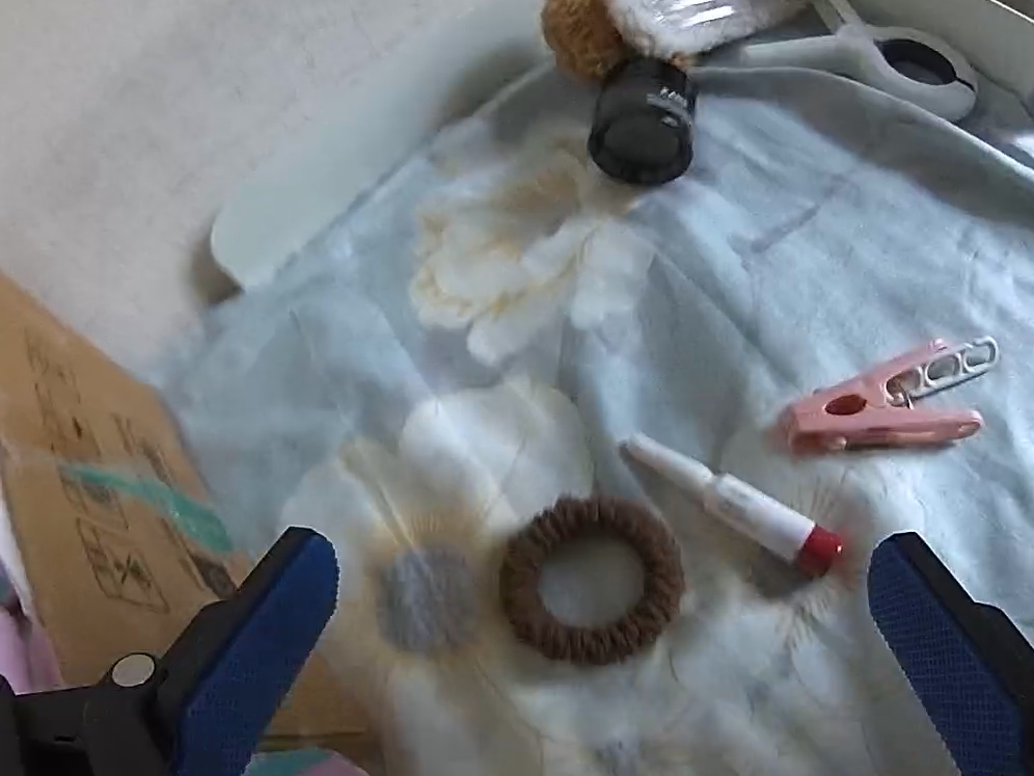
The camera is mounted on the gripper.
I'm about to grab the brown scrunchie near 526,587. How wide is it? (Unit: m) I'd estimate 0.054 meters.
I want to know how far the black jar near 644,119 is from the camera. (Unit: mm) I'd say 222 millimeters.
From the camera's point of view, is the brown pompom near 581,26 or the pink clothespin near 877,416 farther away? I'd go with the brown pompom.
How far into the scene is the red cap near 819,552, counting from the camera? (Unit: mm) The camera is 172 millimeters from the red cap near 819,552.
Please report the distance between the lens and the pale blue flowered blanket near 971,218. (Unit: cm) 22.0 centimeters or so.
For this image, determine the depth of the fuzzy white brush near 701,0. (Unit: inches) Its depth is about 9.1 inches.
